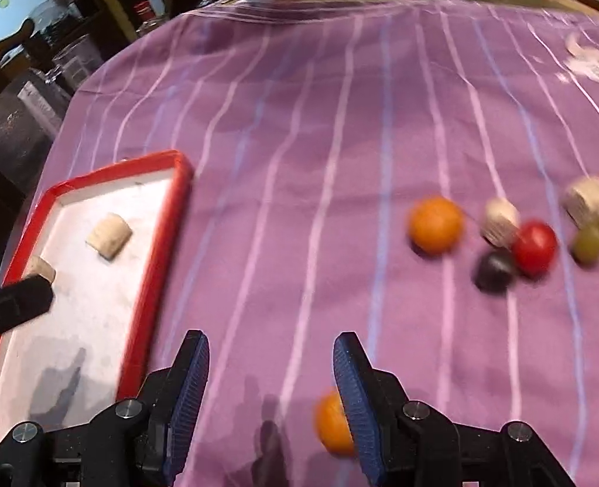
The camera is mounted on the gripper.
Given the spot at pixel (269, 155) and the orange at pixel (435, 223), return the one closer to the camera.
orange at pixel (435, 223)
Given the spot at pixel (165, 307) and the spot at pixel (461, 374), return the one closer to the camera.
spot at pixel (461, 374)
Given the dark fruit at pixel (495, 270) and the spot at pixel (250, 69), return the one closer to the camera.
dark fruit at pixel (495, 270)
Given the spot at pixel (109, 133) and the spot at pixel (92, 278), return the one closer to the camera.
spot at pixel (92, 278)
What depth would a depth sensor at the camera report for the spot at pixel (478, 364)? [millimetres] Just the number.
168
